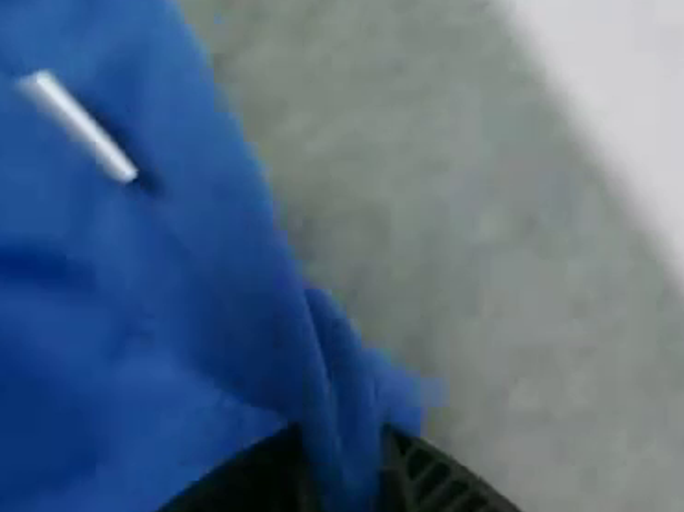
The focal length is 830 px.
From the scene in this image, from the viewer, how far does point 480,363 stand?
253mm

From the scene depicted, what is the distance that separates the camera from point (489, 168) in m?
0.267

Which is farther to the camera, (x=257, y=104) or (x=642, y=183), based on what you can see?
(x=642, y=183)

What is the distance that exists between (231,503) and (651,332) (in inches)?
9.10

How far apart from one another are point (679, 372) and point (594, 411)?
0.050 m

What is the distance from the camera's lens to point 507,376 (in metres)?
0.258

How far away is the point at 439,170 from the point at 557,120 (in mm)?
60

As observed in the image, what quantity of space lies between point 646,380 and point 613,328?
2.5 cm

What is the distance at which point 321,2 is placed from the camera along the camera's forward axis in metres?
0.240

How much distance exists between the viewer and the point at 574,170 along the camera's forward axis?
0.289 m

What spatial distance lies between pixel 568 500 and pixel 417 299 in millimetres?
88

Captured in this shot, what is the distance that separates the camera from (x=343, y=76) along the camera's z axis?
0.240m

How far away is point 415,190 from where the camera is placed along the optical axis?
0.249m

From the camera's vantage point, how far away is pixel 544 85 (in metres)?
0.286

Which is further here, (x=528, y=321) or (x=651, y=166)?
(x=651, y=166)

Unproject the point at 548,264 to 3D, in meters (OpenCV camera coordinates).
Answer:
(0.069, 0.003, 0.275)

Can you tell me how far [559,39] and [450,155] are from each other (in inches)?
2.72

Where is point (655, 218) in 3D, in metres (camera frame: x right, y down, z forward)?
(0.119, -0.014, 0.308)

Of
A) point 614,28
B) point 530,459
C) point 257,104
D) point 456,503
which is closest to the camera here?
point 456,503

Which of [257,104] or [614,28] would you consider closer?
[257,104]

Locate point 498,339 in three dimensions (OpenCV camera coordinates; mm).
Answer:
(49, 26, 258)

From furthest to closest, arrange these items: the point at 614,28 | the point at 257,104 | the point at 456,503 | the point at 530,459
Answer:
the point at 614,28 > the point at 530,459 > the point at 257,104 > the point at 456,503

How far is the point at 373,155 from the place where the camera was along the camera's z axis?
242mm
